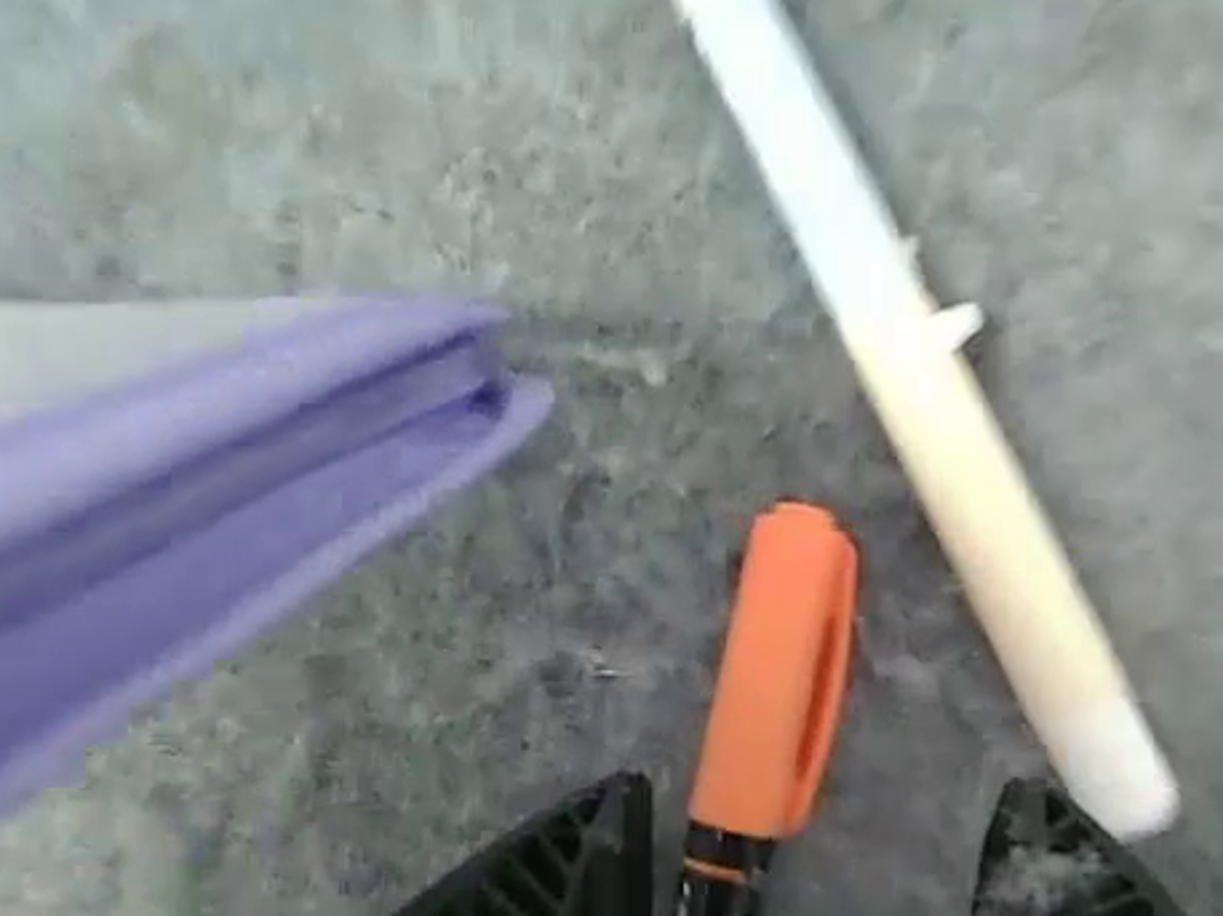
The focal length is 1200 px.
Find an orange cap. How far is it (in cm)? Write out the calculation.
Location: (789, 636)
Edge pixels: (748, 834), (820, 508)
Size in pixels = √((820 − 748)² + (834 − 508)²) = 334 px
True size ≈ 4.2 cm
Depth = focal length × true size / size in pixels = 1200 × 4.2 / 334 = 15.1 cm
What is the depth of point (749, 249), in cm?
17.0
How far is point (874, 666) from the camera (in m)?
0.16
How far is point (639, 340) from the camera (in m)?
0.17
